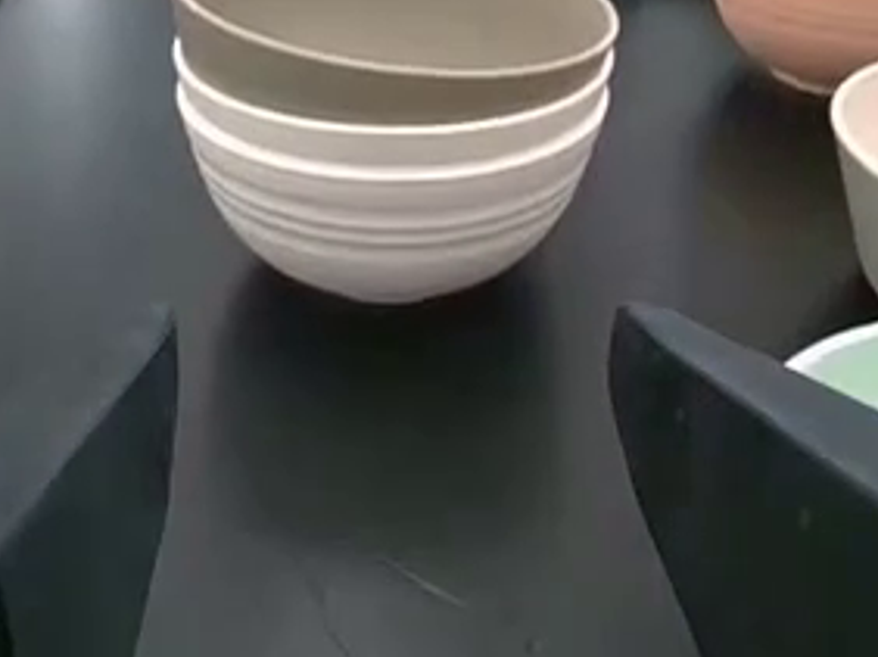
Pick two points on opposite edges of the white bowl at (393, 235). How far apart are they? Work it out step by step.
Physical span ~ 11.7 cm
Edges: (210, 194), (565, 202)
Span in the image = sqrt((565 - 210)**2 + (202 - 194)**2) = 355 px
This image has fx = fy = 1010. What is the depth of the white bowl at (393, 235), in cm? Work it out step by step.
Distance = focal length * physical span / span in the image = 1010 * 11.7 / 355 = 33.3 cm
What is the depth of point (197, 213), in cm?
43.7
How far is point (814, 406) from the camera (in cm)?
7.9
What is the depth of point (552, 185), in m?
0.318
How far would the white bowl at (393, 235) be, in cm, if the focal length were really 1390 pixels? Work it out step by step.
Distance = focal length * physical span / span in the image = 1390 * 11.7 / 355 = 45.8 cm
